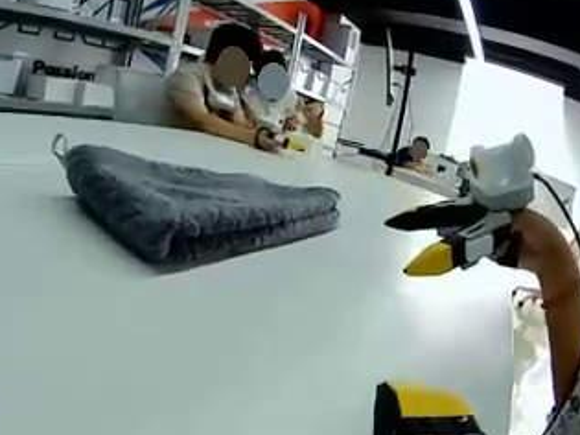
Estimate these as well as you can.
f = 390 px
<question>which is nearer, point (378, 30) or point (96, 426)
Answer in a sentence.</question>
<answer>Comparing point (378, 30) and point (96, 426), the smaller distance from the camera belongs to point (96, 426).</answer>
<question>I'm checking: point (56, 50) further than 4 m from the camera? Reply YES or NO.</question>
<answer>NO</answer>
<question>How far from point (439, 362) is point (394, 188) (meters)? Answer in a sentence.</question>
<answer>The real-world distance between point (394, 188) and point (439, 362) is approximately 1.20 m.</answer>
